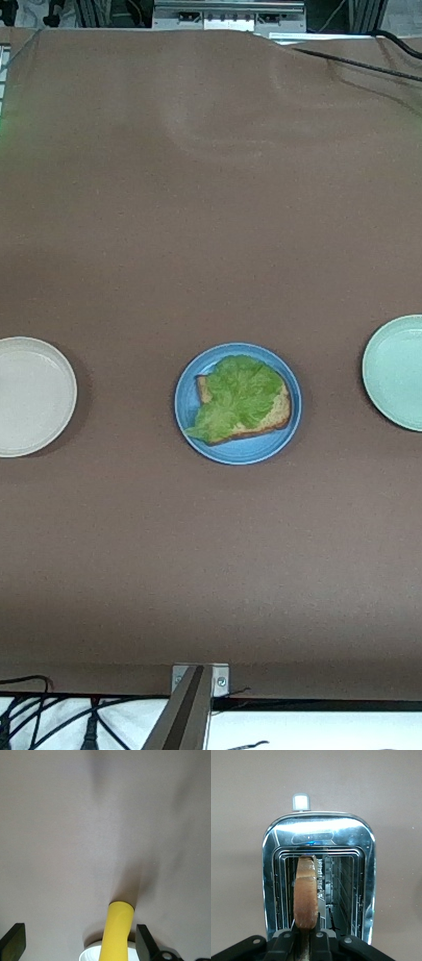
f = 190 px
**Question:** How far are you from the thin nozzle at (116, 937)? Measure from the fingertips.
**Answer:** 12.3 cm

